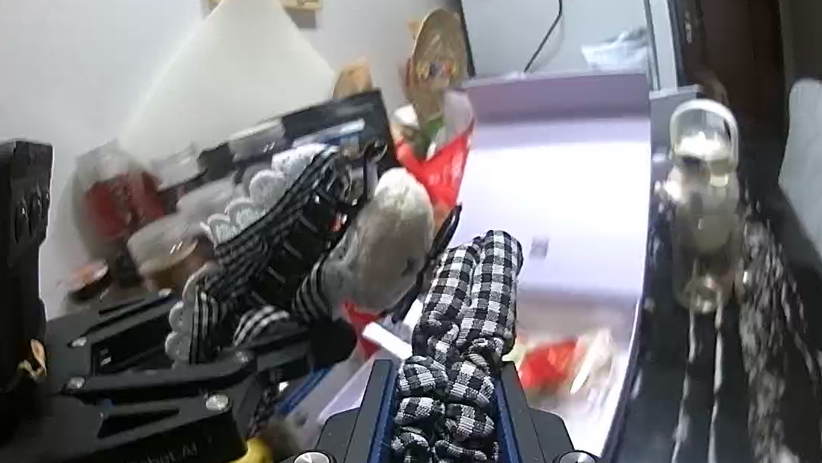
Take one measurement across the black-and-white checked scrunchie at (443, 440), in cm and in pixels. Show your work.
Real size ≈ 2.4 cm
Opposite edges: (394, 391), (493, 401)
Size in pixels = √((493 − 394)² + (401 − 391)²) = 100 px
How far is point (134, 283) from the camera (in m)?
0.420
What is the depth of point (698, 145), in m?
0.502
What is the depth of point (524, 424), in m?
0.090
